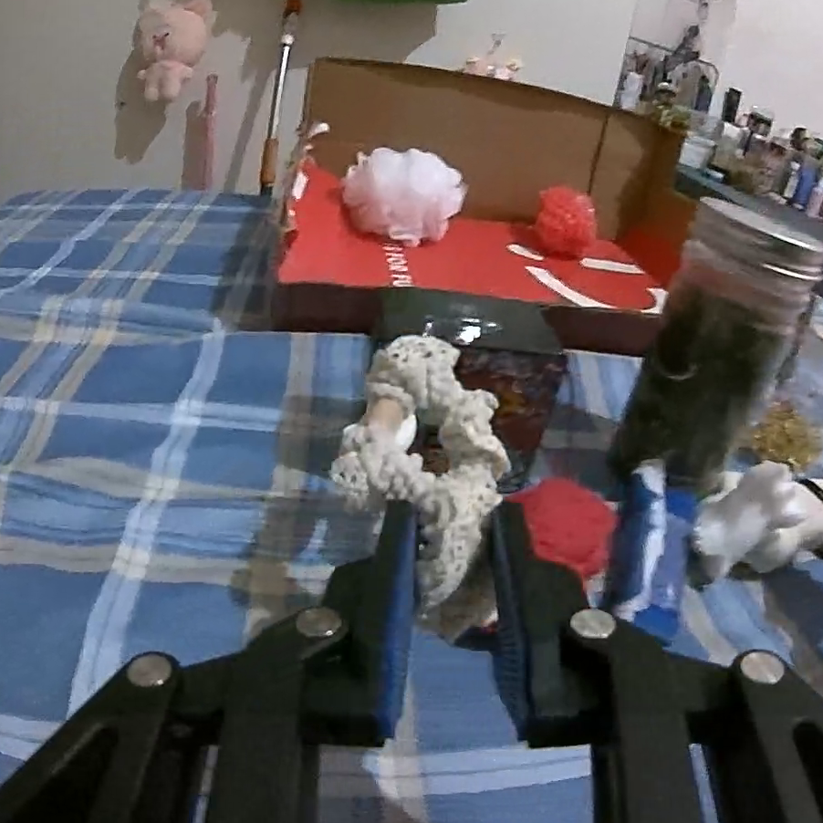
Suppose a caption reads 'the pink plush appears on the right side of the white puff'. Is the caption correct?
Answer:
no
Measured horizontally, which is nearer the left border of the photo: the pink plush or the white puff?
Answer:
the pink plush
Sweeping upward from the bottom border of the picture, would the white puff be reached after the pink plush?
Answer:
no
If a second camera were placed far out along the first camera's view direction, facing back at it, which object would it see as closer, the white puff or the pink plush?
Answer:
the pink plush
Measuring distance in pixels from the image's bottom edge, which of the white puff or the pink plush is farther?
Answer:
the pink plush
